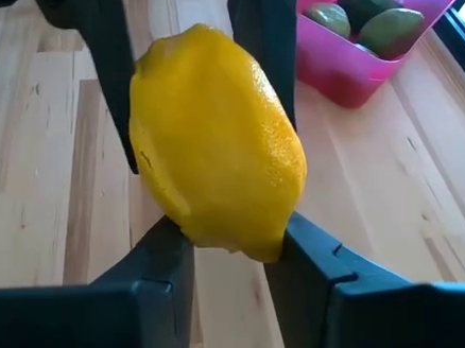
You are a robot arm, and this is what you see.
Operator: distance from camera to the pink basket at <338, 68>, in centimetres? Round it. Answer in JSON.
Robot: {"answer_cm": 31}
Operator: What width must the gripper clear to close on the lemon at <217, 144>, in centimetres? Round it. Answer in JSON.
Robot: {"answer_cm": 4}
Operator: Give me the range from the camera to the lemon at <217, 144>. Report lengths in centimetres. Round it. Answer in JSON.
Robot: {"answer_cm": 8}
